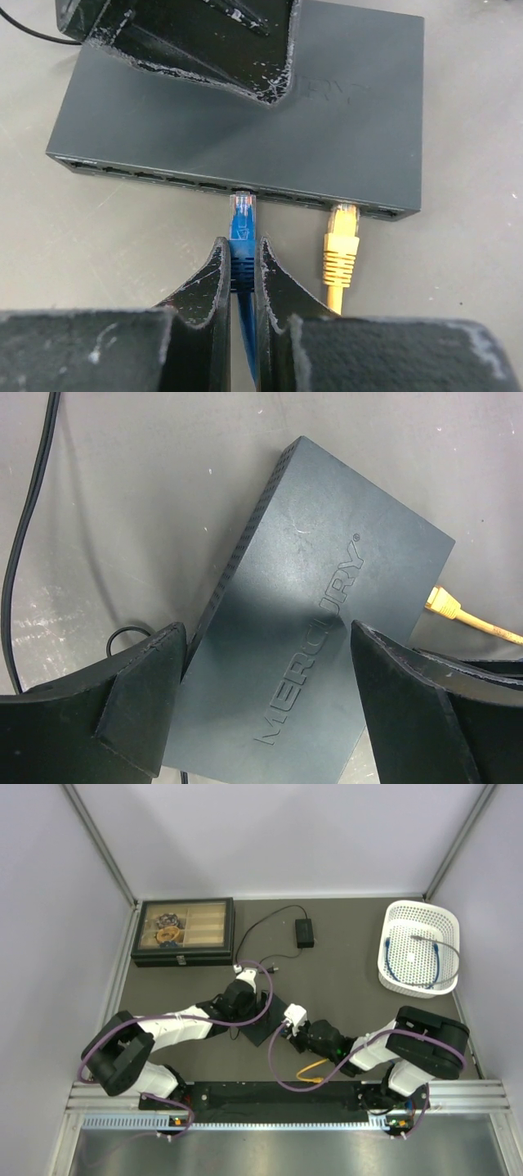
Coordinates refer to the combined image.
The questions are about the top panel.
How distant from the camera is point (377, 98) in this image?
0.154 metres

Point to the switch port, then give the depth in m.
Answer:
(241,190), 0.149 m

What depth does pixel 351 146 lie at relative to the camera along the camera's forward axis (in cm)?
14.7

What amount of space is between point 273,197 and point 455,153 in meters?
0.101

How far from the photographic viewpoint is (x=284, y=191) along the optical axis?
0.463 feet

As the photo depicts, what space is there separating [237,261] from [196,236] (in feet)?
0.167

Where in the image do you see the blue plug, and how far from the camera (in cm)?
(243, 227), 14.3 cm

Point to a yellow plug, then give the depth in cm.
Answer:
[342, 240], 14.6 cm

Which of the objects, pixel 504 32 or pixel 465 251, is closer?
pixel 465 251

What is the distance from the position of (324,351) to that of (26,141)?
18.8 centimetres

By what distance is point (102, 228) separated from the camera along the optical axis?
0.156m

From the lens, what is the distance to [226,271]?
104 millimetres

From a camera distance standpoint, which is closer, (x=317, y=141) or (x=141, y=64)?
(x=141, y=64)

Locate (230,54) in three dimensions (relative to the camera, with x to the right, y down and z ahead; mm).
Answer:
(-10, -46, 110)

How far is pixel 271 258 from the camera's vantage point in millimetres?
116

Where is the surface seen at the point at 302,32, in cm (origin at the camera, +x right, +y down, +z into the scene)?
(1.9, -7.8, 16.2)

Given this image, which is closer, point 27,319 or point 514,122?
point 27,319

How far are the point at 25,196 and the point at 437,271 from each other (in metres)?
0.199

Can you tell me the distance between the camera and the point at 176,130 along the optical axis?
145 mm

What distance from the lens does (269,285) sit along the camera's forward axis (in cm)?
9.3
